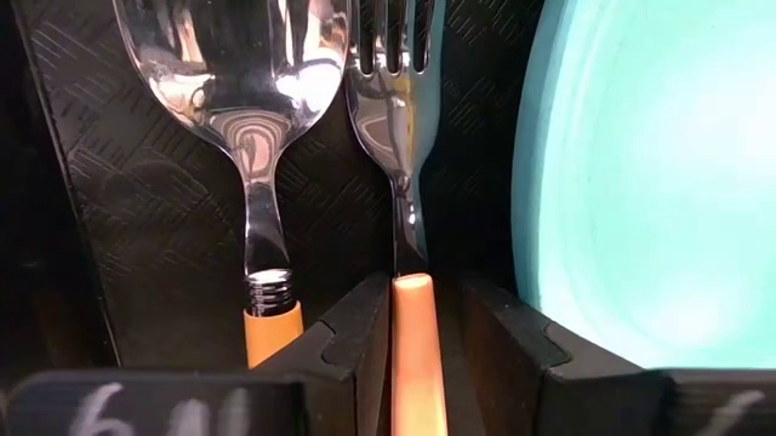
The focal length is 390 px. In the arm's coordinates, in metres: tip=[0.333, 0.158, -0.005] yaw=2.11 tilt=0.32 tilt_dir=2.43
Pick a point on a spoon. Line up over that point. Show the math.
Spoon: pixel (249, 133)
Going straight down, the gripper lands at: (427, 290)
Error right in the image ≈ -0.043 m
Error up in the image ≈ 0.043 m
Image right, in the arm's axes = (cos(yaw), sin(yaw)) = (cos(2.11), sin(2.11)) = (-0.513, 0.858)
Image up, in the arm's axes = (-sin(yaw), cos(yaw)) = (-0.858, -0.513)
Move = error right * image right + error up * image up = -0.043 * (-0.513, 0.858) + 0.043 * (-0.858, -0.513) = (-0.015, -0.059) m
Goal = tip + move = (0.333, 0.158) + (-0.015, -0.059) = (0.318, 0.099) m
Distance to move = sqrt((-0.015)^2 + (-0.059)^2) = 0.061 m
Lined up before moving (within 0.02 m)? 0.061 >= 0.02, so no
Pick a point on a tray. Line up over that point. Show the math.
Tray: pixel (144, 207)
Going straight down, the gripper lands at: (427, 290)
Error right in the image ≈ -0.067 m
Error up in the image ≈ 0.027 m
Image right, in the arm's axes = (cos(yaw), sin(yaw)) = (cos(2.11), sin(2.11)) = (-0.513, 0.858)
Image up, in the arm's axes = (-sin(yaw), cos(yaw)) = (-0.858, -0.513)
Move = error right * image right + error up * image up = -0.067 * (-0.513, 0.858) + 0.027 * (-0.858, -0.513) = (0.011, -0.071) m
Goal = tip + move = (0.333, 0.158) + (0.011, -0.071) = (0.344, 0.087) m
Distance to move = sqrt(0.011^2 + (-0.071)^2) = 0.072 m
Lined up before moving (within 0.02 m)? 0.072 >= 0.02, so no
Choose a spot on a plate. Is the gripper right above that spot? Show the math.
Plate: pixel (656, 170)
Going straight down, the gripper lands at: (427, 290)
Error right in the image ≈ 0.069 m
Error up in the image ≈ 0.031 m
Image right, in the arm's axes = (cos(yaw), sin(yaw)) = (cos(2.11), sin(2.11)) = (-0.513, 0.858)
Image up, in the arm's axes = (-sin(yaw), cos(yaw)) = (-0.858, -0.513)
Move = error right * image right + error up * image up = 0.069 * (-0.513, 0.858) + 0.031 * (-0.858, -0.513) = (-0.062, 0.043) m
Goal = tip + move = (0.333, 0.158) + (-0.062, 0.043) = (0.271, 0.201) m
Distance to move = sqrt((-0.062)^2 + 0.043^2) = 0.075 m
Lined up (within 0.02 m)? 0.075 >= 0.02, so no
